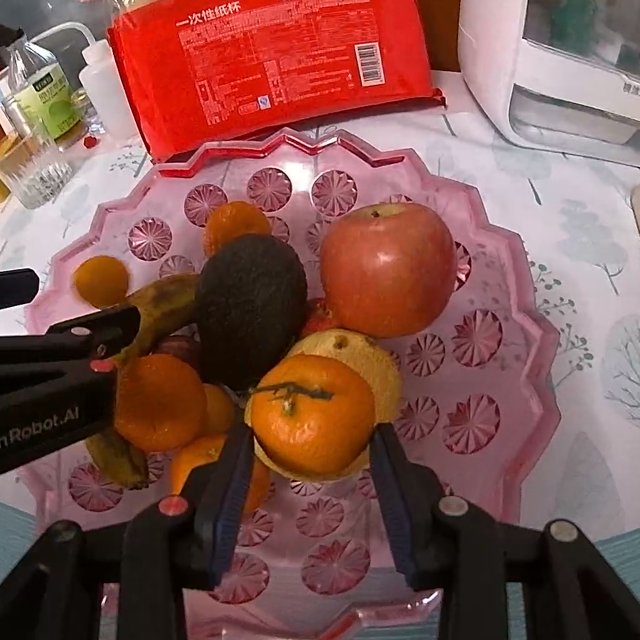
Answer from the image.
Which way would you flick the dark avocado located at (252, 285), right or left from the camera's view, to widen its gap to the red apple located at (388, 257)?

left

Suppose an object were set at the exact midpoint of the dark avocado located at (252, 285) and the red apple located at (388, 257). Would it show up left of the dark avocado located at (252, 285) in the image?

no

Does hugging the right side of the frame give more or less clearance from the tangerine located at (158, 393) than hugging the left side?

more

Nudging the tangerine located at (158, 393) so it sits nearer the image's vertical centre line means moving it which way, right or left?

right

